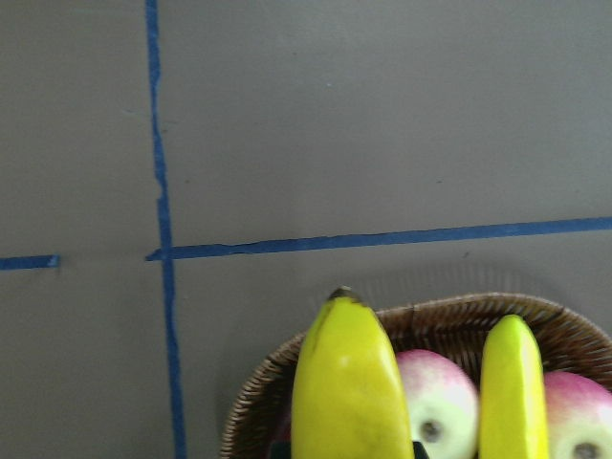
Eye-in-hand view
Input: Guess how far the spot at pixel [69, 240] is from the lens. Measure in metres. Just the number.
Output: 0.364
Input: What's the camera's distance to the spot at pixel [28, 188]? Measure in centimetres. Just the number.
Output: 36.5
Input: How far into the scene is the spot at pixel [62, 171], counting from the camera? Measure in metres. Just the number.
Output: 0.365
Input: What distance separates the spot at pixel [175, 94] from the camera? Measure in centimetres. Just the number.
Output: 36.4
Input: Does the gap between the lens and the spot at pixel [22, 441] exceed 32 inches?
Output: No
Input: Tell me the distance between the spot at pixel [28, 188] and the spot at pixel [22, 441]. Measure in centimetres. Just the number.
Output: 20.9
